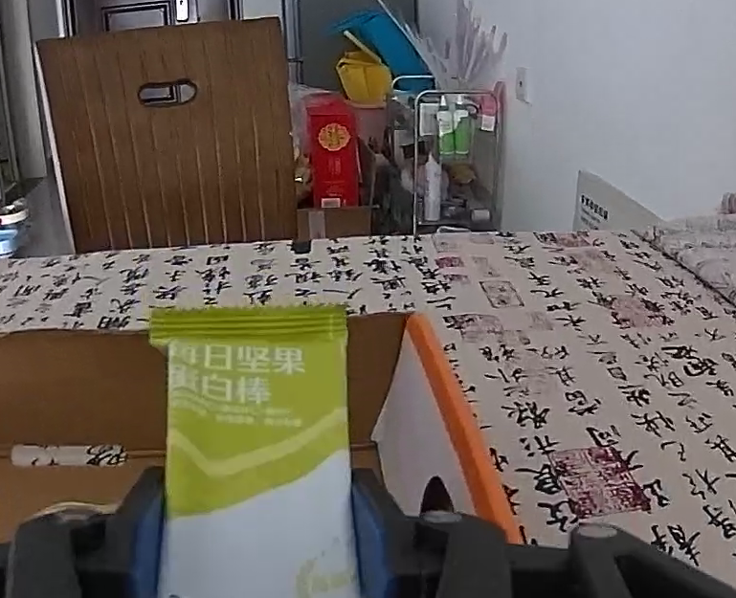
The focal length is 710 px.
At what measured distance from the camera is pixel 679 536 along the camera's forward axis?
0.269 metres

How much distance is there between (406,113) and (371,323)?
178.7cm

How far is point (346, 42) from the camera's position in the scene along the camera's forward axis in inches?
108.22

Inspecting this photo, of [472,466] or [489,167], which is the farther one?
[489,167]

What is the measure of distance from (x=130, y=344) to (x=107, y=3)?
451.4 centimetres

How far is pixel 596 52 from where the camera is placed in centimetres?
133.5

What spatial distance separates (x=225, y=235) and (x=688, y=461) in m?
0.908

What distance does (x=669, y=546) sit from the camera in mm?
264

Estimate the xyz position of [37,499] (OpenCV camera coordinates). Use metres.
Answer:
(-0.143, 0.089, 0.280)

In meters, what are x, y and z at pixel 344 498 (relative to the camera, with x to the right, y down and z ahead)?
(-0.004, 0.036, 0.127)

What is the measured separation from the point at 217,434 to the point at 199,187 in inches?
38.88

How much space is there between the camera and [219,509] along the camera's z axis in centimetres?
12.1

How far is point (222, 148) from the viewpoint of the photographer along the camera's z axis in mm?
1073

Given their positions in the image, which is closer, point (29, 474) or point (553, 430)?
point (29, 474)

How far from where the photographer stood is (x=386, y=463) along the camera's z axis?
300mm

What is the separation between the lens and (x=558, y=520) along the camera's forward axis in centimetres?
28.1

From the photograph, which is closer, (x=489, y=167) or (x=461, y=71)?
(x=489, y=167)
